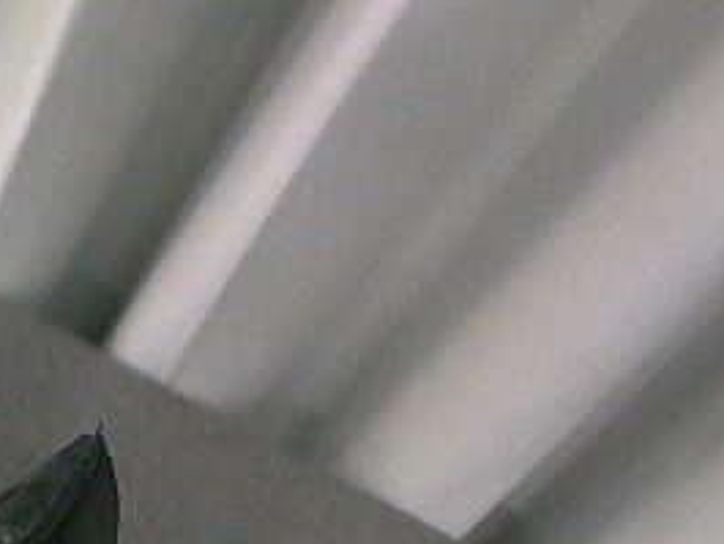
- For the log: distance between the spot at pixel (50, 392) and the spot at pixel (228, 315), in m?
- Straight line: 0.095 metres.
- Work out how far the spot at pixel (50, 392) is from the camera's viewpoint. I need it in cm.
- It's roughly 56.4 centimetres from the lens.
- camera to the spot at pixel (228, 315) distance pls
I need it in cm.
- Estimated at 58.1 centimetres.
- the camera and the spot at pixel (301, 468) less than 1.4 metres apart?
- yes
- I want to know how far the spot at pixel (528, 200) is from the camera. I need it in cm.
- I'd say 53.9 centimetres.
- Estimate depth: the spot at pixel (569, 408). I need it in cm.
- Its depth is about 57.2 centimetres.
